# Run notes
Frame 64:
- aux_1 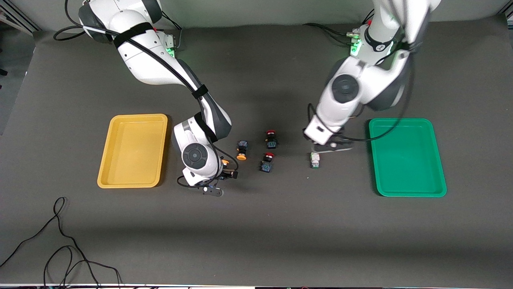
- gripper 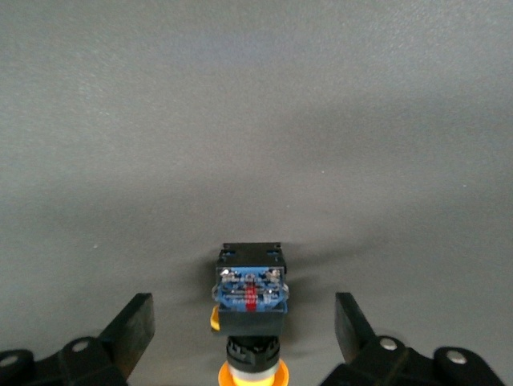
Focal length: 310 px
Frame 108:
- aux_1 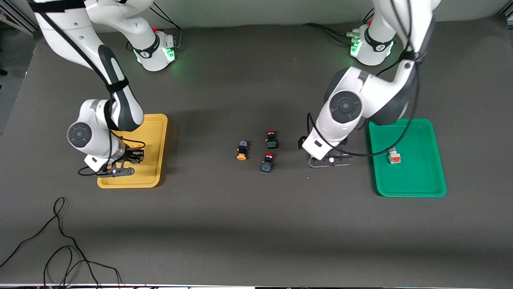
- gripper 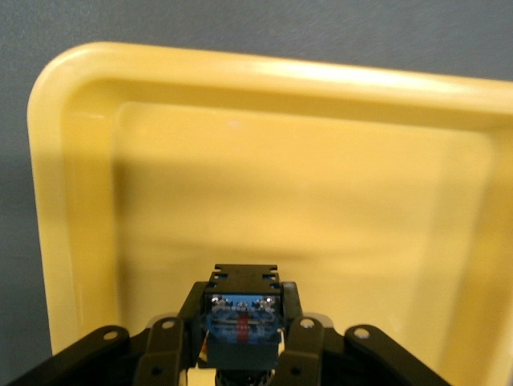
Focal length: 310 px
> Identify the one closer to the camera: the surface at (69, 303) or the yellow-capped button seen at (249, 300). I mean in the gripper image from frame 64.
The yellow-capped button seen at (249, 300)
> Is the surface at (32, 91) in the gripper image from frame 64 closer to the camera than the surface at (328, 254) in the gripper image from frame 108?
Yes
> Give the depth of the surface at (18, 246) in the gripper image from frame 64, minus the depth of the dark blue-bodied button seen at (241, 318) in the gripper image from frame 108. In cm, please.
4.2 cm
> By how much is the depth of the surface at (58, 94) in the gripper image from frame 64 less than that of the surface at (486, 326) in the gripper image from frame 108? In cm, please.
3.7 cm
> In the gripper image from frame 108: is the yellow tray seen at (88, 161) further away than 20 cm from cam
No
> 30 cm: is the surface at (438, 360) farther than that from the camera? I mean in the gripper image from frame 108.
No
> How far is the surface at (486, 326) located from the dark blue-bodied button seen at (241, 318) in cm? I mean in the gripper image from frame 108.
Approx. 16.2 cm
